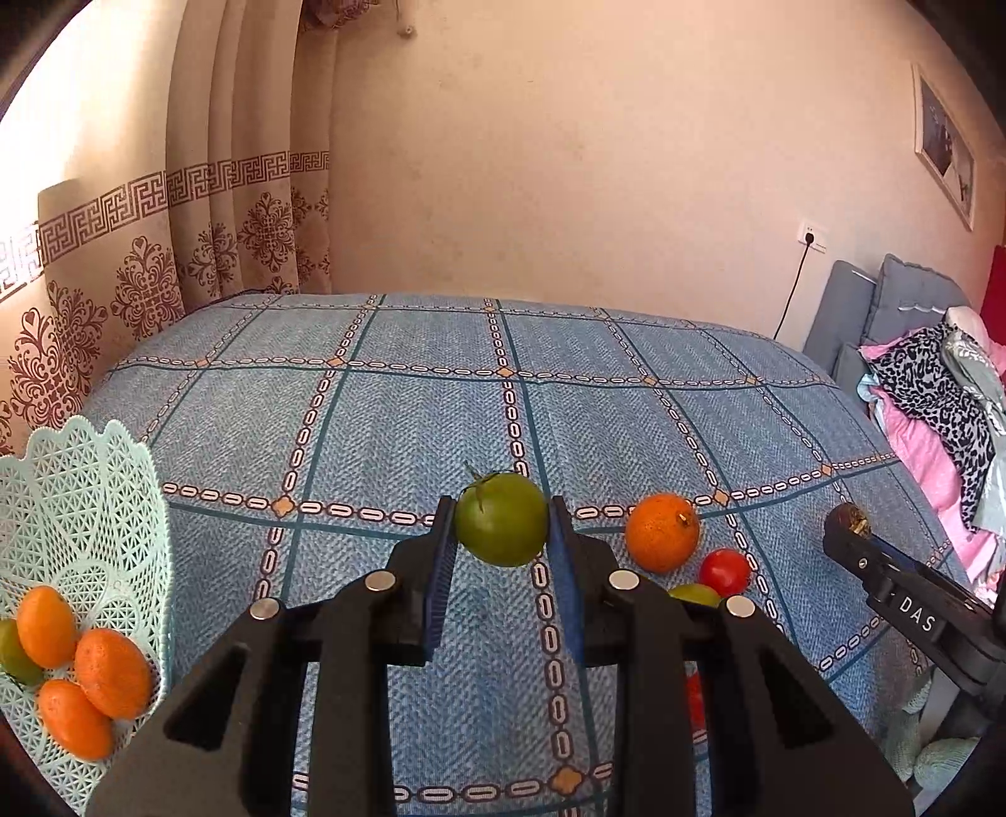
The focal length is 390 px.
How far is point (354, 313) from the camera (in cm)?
35.7
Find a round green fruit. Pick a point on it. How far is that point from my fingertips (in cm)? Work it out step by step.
Where the fingertips would meet: at (498, 513), depth: about 13.1 cm
Round green fruit: at (501, 515), depth: about 10.4 cm
Ahead = object depth - fingertip depth = 10.4 - 13.1 = -2.7 cm
Right of the fingertips: about 0.1 cm
Down from the fingertips: about -0.7 cm
Straight-line distance = sqrt(ahead^2 + right^2 + down^2) = sqrt((-2.7)^2 + 0.1^2 + (-0.7)^2) = 2.8 cm
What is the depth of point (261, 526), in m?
0.160
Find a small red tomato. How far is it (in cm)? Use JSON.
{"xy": [724, 569], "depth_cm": 15.2}
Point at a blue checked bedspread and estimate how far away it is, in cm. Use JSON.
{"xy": [305, 429], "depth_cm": 21.5}
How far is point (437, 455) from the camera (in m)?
0.217
